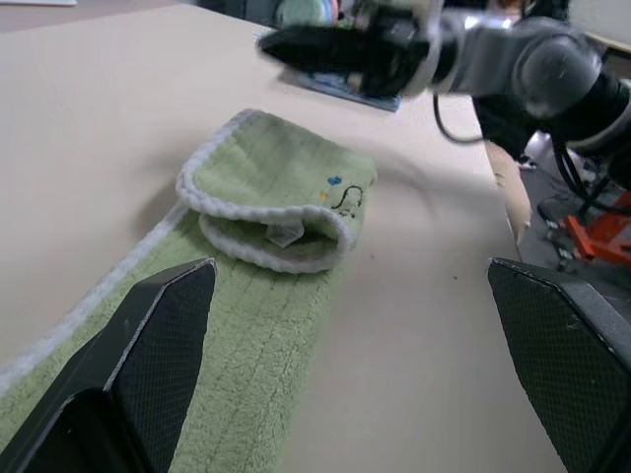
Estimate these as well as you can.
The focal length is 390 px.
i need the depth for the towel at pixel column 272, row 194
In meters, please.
Maybe 0.255 m.
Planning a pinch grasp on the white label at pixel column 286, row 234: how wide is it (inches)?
My estimate is 0.5 in.
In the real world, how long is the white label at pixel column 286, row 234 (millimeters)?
22 mm, roughly.
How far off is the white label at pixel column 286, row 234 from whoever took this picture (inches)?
Depth: 8.7 in.
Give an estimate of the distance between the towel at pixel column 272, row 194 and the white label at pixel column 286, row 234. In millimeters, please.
About 45 mm, straight-line.
